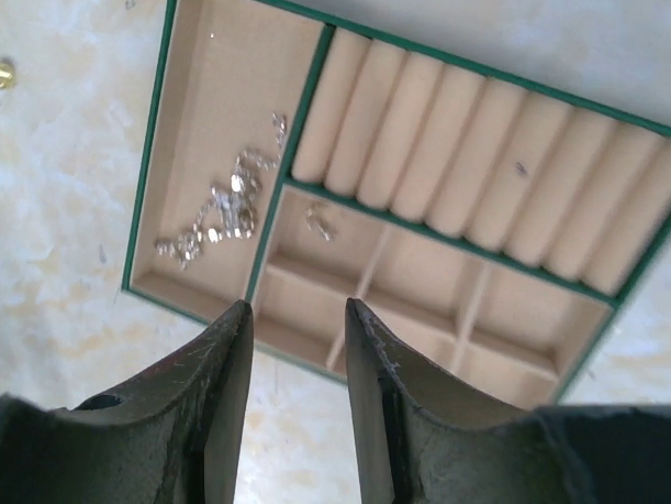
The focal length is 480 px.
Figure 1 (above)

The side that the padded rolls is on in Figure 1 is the right.
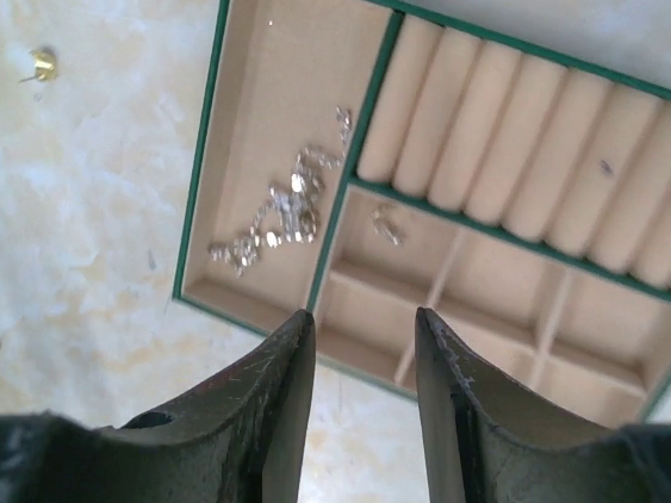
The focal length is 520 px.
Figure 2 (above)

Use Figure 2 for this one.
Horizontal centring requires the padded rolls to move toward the left.
